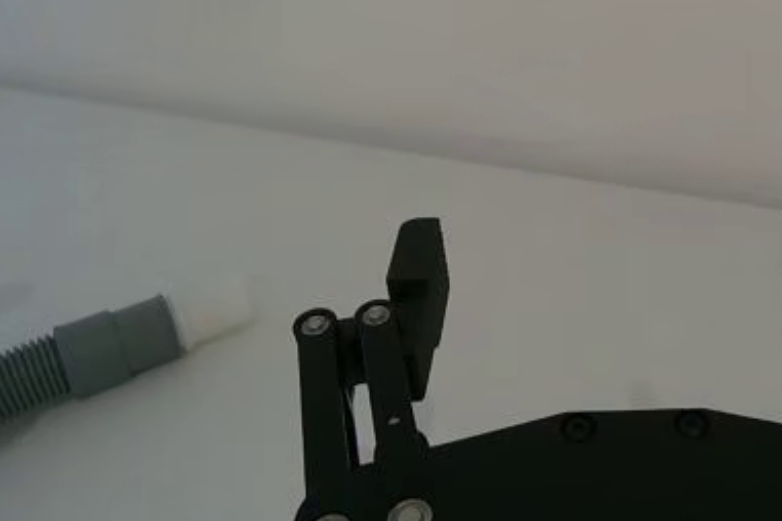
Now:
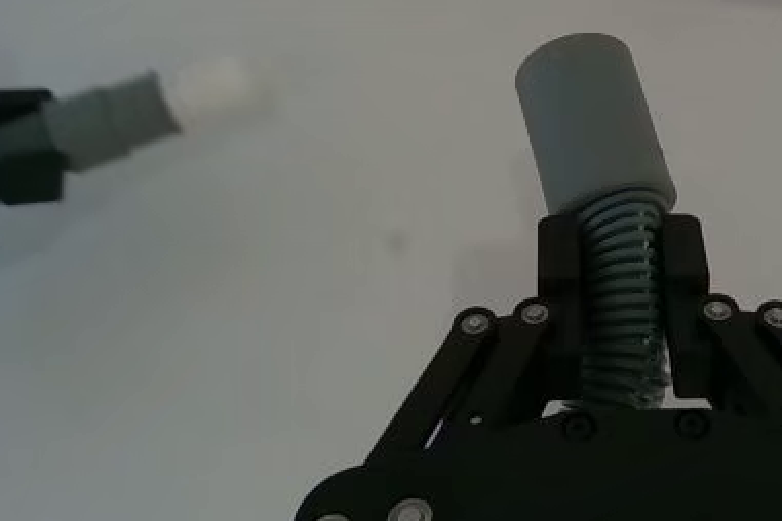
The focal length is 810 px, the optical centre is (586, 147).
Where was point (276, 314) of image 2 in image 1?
[272, 462]
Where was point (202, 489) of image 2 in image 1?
out of view
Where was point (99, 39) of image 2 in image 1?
[115, 199]
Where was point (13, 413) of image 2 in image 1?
out of view
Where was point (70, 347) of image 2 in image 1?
[51, 488]
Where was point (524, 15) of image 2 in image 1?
[525, 199]
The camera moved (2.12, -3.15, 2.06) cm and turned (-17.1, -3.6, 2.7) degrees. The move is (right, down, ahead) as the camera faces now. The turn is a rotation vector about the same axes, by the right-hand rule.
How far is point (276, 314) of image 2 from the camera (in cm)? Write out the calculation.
Same point in image 1: (272, 462)
Lens distortion: small
Without the rotation = (272, 462) rotated by (17.1, 3.6, -2.7) degrees = (357, 214)
Shift in y = 214 - 314 = -100 px
Pixels from centre = 214 - 147 = 67 px
Depth = (focal length · move down - pixels from centre · move ahead) / shift = (810 · (-3.15) - 67 · 2.06) / (-100) = (-2551.5 - 138.02) / (-100) = -2689.52 / (-100) = 26.9 cm
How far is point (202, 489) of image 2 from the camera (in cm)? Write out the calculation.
Same point in image 1: out of view, so can't triangulate
Depth by eye ≈ 23.9 cm
